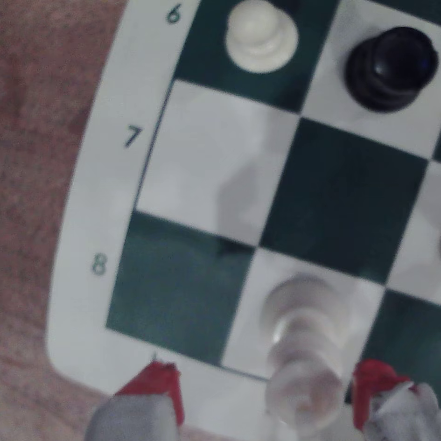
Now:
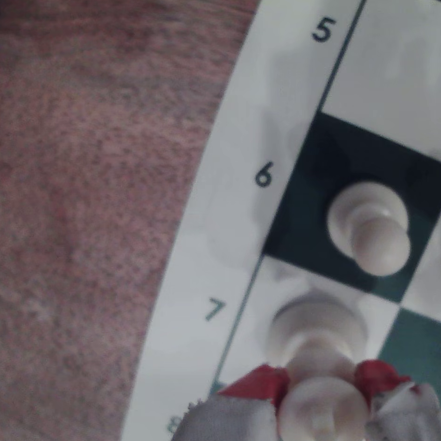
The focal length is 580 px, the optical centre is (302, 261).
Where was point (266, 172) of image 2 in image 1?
[175, 12]
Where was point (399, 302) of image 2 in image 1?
[303, 114]
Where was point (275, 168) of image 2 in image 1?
[183, 7]
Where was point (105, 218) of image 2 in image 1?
[48, 72]
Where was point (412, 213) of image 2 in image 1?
[306, 30]
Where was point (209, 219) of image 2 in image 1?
[130, 56]
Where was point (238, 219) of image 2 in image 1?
[154, 53]
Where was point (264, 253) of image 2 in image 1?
[176, 79]
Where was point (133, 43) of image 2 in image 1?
out of view
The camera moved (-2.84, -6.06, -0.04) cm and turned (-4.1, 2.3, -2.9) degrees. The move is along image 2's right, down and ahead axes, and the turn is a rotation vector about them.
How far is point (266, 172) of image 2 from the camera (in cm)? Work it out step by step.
In image 1: (175, 12)
Lens distortion: too large to triangulate
Depth by eye ≈ 13.8 cm
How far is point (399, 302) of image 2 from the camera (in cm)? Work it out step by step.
In image 1: (303, 114)
Lens distortion: too large to triangulate
Depth by eye ≈ 14.7 cm
